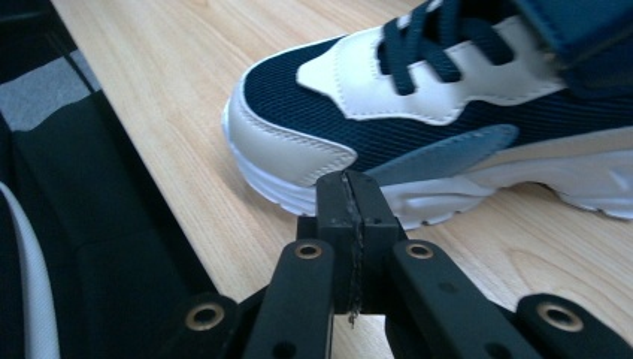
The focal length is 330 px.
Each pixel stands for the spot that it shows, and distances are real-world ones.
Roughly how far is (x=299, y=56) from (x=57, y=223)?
0.721 feet

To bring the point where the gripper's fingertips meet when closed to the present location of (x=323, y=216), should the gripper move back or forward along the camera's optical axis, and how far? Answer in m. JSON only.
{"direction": "back", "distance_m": 0.033}

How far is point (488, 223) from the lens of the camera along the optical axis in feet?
0.461

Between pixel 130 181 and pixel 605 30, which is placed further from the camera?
pixel 130 181

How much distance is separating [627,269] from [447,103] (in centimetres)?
10.2

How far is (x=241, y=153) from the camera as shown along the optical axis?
0.134m

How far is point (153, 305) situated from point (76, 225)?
90 millimetres

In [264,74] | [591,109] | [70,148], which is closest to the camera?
[591,109]

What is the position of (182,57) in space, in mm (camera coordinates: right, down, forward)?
(-92, -84, 225)

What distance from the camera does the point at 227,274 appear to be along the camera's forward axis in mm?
138

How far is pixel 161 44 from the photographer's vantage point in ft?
0.773

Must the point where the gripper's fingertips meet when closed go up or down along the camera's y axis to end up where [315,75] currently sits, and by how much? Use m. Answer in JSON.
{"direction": "up", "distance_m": 0.045}

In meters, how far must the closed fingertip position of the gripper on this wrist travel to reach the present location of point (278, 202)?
0.039

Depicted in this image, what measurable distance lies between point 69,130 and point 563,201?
36.5 centimetres

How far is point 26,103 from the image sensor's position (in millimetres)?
1180

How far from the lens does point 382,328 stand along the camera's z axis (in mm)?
121

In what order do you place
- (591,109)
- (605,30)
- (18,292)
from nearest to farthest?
(605,30) < (591,109) < (18,292)

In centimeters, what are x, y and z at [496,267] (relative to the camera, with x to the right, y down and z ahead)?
(7.3, 3.6, 13.1)

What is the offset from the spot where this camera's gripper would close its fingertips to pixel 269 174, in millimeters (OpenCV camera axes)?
(-27, -8, 18)

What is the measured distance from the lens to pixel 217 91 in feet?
0.662

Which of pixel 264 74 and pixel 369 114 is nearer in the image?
pixel 369 114

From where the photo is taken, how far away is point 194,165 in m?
0.172

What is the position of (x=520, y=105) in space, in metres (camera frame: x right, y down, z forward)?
(0.062, -0.022, 0.097)

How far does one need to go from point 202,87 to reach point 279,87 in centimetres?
10.3

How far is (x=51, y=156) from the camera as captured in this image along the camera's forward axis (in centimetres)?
27.2

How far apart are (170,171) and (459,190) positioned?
140mm

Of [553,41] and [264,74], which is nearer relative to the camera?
[553,41]
